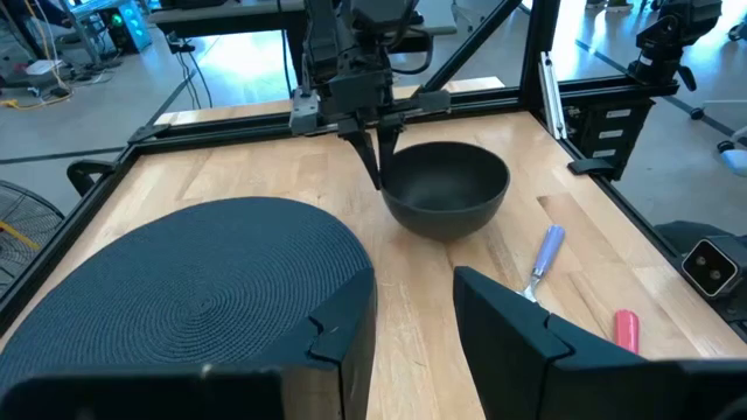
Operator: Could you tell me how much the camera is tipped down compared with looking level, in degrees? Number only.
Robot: 40
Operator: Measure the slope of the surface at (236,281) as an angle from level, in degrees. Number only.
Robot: 0
